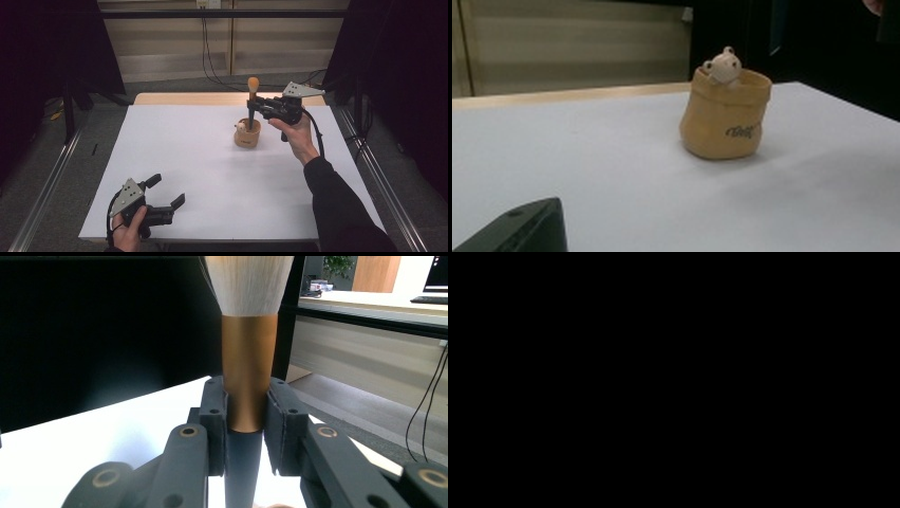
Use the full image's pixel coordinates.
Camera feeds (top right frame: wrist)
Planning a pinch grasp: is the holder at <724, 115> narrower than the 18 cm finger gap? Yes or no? Yes.
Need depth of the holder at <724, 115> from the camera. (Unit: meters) The depth is 0.358 m.
